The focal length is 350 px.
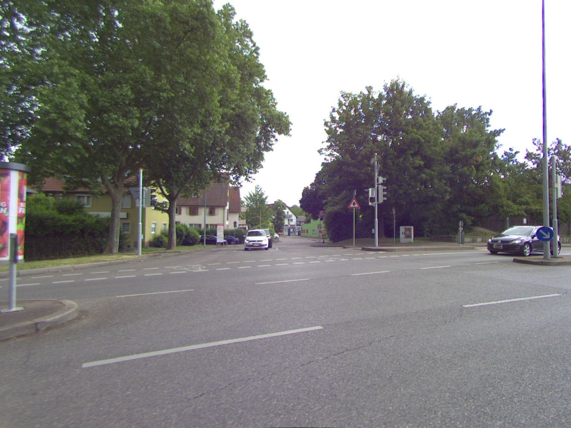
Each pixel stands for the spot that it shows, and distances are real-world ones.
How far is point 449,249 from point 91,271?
15.3 meters

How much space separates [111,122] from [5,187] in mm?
4814

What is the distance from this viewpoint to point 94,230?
101 feet

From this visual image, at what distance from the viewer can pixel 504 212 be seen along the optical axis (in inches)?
1172

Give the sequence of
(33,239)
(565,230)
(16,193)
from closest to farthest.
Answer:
(16,193), (33,239), (565,230)

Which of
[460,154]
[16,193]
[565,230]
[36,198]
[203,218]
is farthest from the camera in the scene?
[203,218]

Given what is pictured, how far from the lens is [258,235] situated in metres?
24.5

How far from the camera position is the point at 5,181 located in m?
15.0

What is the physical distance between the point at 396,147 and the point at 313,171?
109ft

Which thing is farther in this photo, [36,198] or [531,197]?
[36,198]

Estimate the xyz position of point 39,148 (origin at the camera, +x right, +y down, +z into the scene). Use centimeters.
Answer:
(-1081, -277, 1618)

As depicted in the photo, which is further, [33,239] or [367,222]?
[367,222]

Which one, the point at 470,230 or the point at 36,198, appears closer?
the point at 470,230

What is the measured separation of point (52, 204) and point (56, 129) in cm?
2100

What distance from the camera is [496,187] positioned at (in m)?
29.9

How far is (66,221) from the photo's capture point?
28413 millimetres

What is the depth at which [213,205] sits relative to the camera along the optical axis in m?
63.0

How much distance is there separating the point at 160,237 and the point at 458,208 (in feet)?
106

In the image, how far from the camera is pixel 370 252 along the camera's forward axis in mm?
15481

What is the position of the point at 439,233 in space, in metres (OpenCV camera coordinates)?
(14.48, 1.74, 32.15)

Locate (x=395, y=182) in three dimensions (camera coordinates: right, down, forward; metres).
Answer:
(9.91, -2.72, 30.93)

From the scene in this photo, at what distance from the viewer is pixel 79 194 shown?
41.4 m

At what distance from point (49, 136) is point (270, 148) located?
16137 mm
